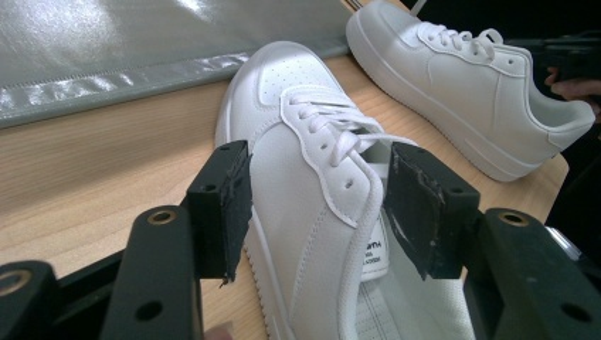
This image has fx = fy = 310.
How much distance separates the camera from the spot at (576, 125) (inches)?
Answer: 11.8 inches
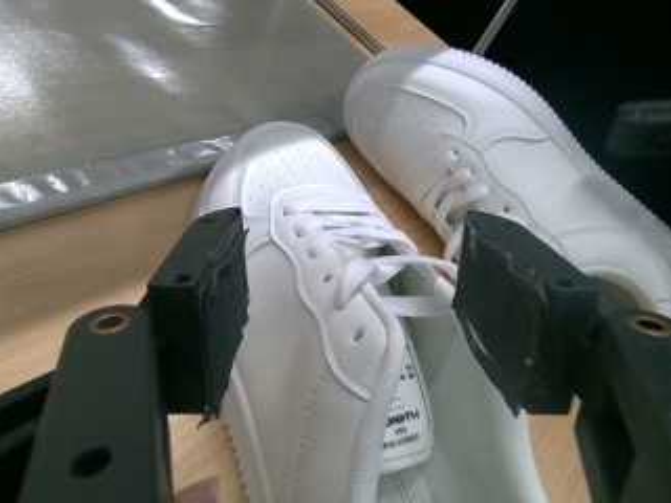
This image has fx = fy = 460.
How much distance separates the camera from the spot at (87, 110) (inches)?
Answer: 11.0 inches
